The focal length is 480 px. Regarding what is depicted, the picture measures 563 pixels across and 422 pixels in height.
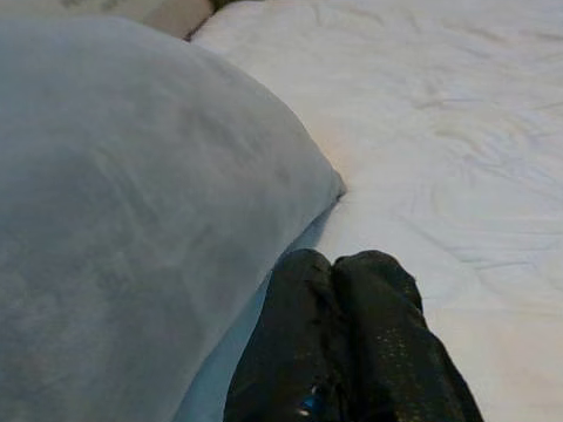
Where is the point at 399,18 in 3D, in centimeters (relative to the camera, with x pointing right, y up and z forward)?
(19.8, 32.4, 80.8)

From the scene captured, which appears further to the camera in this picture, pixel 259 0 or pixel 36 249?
pixel 259 0

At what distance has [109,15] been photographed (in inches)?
26.58

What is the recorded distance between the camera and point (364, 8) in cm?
88.1

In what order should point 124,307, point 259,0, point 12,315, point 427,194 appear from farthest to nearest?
point 259,0 → point 427,194 → point 124,307 → point 12,315

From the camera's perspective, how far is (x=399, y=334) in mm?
66

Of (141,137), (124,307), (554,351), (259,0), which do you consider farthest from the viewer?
(259,0)

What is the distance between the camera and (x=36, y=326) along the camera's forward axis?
15.2 cm

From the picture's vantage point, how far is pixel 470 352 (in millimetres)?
266

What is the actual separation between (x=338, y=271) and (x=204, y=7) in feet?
3.454

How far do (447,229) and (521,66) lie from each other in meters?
0.341

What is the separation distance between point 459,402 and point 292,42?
78.2 cm

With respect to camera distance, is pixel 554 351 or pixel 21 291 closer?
pixel 21 291

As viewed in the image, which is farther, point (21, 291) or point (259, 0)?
point (259, 0)

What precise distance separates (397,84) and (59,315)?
1.705ft

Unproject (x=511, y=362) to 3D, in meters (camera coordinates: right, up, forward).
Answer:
(0.127, -0.084, 0.257)

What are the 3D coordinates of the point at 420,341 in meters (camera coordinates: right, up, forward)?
(0.020, -0.018, 0.066)

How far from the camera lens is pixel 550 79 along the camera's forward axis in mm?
542

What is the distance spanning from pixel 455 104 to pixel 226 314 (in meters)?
0.405

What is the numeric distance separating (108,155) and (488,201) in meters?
0.295

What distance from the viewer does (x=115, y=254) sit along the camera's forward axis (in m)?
0.183

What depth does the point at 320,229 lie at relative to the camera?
0.376m

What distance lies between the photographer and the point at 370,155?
1.505ft
